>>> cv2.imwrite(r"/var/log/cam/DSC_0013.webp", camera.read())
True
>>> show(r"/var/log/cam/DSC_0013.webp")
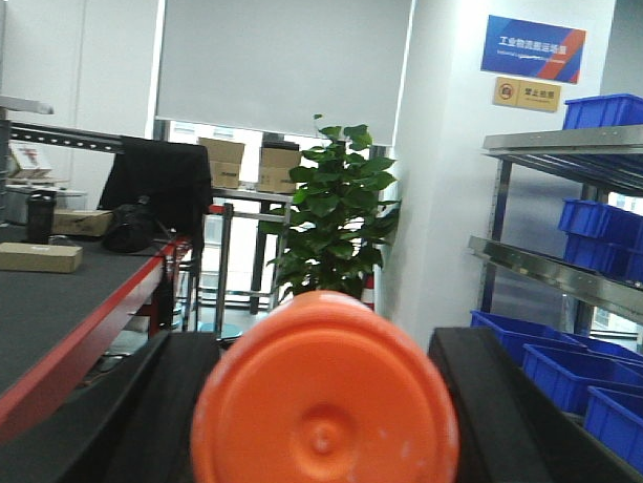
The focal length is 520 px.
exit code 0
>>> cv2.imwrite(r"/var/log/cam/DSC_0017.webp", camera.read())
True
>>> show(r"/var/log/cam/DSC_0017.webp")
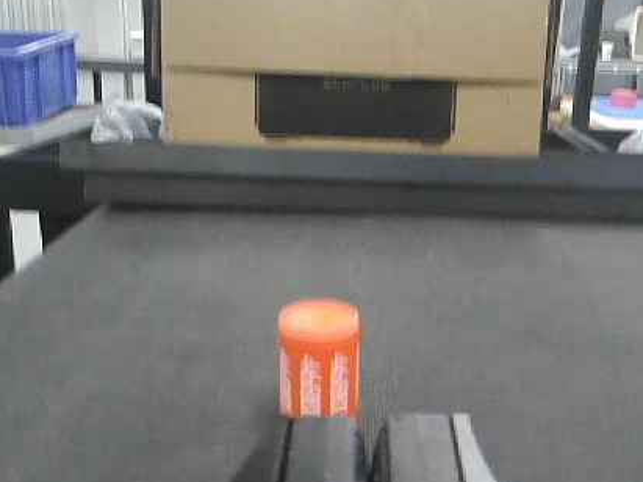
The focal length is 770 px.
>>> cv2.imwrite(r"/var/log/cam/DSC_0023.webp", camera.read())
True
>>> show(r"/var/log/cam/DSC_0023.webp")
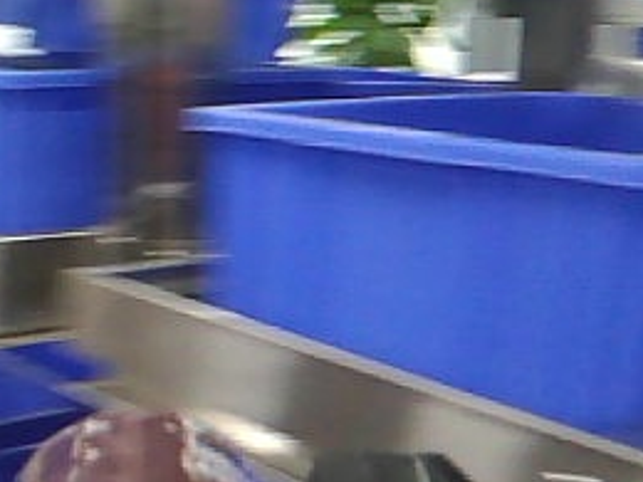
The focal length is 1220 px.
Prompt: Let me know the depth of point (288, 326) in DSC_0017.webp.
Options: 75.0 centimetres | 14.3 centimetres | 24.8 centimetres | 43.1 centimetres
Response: 43.1 centimetres

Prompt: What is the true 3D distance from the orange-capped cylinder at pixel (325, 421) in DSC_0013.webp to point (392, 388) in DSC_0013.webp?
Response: 1.2 centimetres

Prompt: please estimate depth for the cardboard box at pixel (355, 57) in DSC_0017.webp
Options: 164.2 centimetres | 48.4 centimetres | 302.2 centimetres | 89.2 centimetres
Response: 89.2 centimetres

